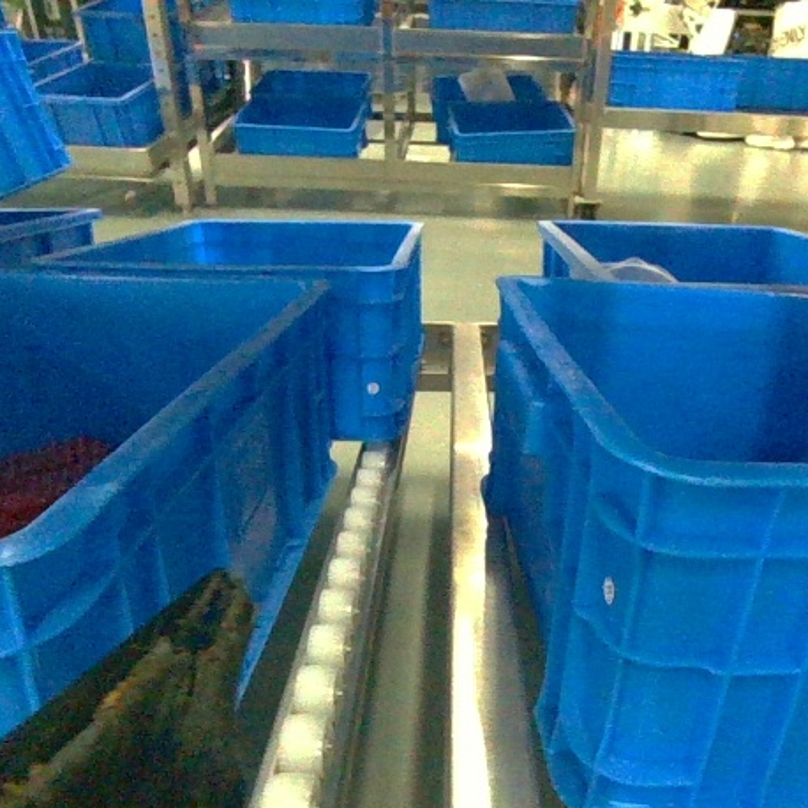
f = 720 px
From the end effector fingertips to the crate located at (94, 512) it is 6.3 in.
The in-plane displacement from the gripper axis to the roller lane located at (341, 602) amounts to 3.7 in left and 9.8 in down.
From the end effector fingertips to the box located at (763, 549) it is 5.9 in.
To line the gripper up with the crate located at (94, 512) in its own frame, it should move 4.7 in left and 2.1 in down.
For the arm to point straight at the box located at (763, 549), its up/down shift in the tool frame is 2.9 in down.
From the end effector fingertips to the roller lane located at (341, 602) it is 14.7 in.
